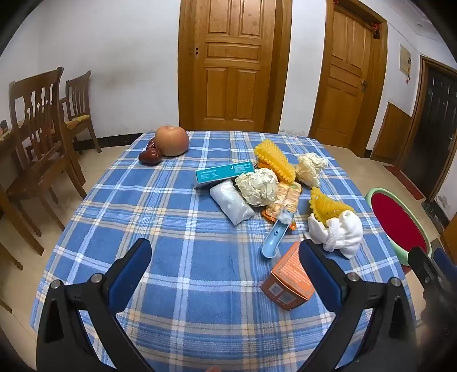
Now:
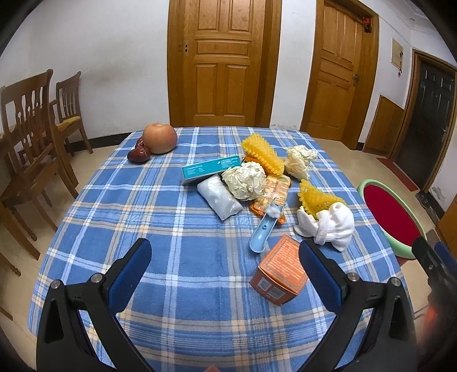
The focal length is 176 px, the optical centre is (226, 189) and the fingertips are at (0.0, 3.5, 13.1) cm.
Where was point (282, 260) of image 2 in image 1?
[294, 266]
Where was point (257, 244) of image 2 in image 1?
[269, 249]
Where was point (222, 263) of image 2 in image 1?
[234, 268]
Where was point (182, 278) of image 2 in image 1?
[193, 282]
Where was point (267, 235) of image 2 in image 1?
[279, 241]
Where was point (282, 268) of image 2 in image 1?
[294, 274]
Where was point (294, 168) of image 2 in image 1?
[305, 175]
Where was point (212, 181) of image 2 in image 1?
[225, 186]
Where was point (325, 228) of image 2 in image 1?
[335, 235]
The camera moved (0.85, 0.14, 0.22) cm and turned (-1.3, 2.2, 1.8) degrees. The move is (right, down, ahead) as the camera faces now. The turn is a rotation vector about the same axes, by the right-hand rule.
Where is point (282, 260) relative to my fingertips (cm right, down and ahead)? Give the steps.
In image 1: (294, 266)
Lens distortion: too large to triangulate
Estimated depth ~ 13.9 cm
Right of the camera ~ 4.9 cm
Down from the camera ~ 6.2 cm
From the fingertips = (right, down, depth) - fingertips = (4.9, 6.2, 13.9) - (0.0, 3.5, 13.1) = (4.9, 2.7, 0.8) cm
Would the fingertips close on that exact spot? no
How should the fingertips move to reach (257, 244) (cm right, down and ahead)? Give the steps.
In image 1: (269, 249)
Lens distortion: small
Without the rotation = (269, 249) rotated by (1.3, -2.2, -1.8) degrees = (263, 243)
Parallax in x = 263 - 257 = 6 px, too small to triangulate
Estimated depth ~ 19.1 cm
Right of the camera ~ 3.5 cm
Down from the camera ~ 6.2 cm
From the fingertips = (right, down, depth) - fingertips = (3.5, 6.2, 19.1) - (0.0, 3.5, 13.1) = (3.5, 2.7, 6.0) cm
Would the fingertips close on that exact spot? no
